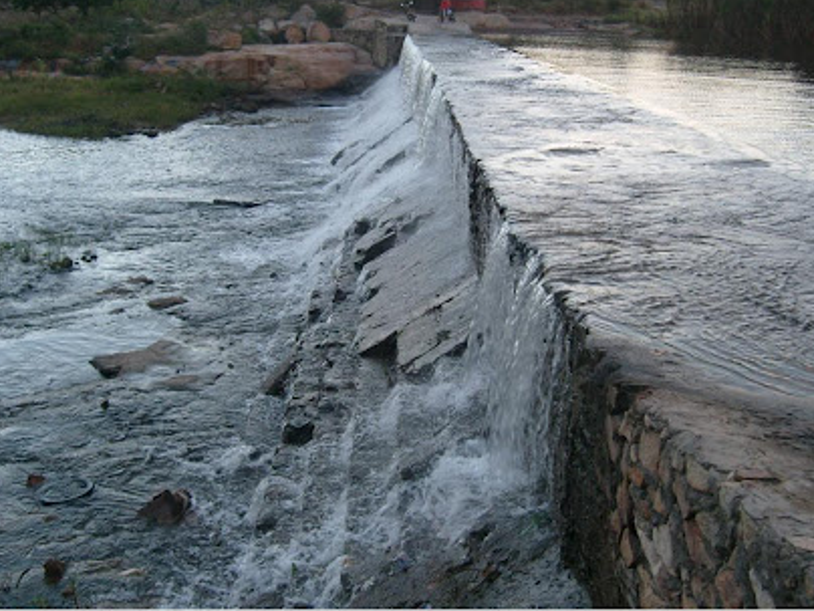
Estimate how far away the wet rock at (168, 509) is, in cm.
519.9
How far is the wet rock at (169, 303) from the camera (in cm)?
868.0
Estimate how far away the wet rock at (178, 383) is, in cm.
695.7
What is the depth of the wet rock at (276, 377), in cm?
678.9
